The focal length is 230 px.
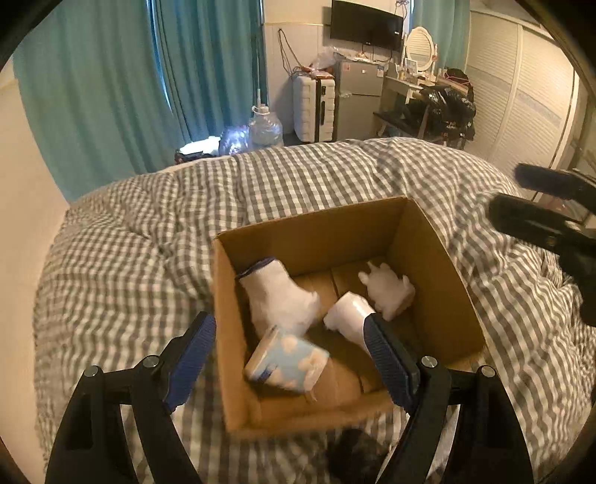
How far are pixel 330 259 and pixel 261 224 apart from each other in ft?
0.348

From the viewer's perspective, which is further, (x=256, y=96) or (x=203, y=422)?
(x=256, y=96)

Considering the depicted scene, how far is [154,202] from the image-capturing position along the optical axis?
1.295 ft

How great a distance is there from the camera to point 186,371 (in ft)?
0.233

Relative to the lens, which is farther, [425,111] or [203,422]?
[425,111]

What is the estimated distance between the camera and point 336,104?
5.045 ft

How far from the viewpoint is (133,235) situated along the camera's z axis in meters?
0.317

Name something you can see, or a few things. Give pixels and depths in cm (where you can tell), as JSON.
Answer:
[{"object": "grey-and-white checked duvet", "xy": [130, 261], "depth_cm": 27.0}, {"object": "open cardboard box", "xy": [428, 238], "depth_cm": 20.8}, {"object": "white bottle", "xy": [348, 315], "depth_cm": 22.7}, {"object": "water jug", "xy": [265, 127]}, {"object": "white figurine", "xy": [387, 289], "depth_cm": 24.7}, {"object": "cluttered desk", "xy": [397, 82]}]

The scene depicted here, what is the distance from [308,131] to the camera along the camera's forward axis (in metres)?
1.669

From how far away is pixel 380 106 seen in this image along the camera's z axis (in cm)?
160.3

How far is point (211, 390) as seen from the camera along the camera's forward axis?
191 millimetres

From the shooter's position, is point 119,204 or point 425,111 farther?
point 425,111

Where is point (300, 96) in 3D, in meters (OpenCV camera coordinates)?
(0.058, -1.184, 1.442)

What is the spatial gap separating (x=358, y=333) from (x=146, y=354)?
22.7cm

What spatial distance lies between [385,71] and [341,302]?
2.167 metres

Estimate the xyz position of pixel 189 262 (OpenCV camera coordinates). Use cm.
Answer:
(-14.1, 1.3, 29.1)

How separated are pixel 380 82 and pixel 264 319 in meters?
2.031

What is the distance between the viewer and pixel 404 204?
0.778 feet
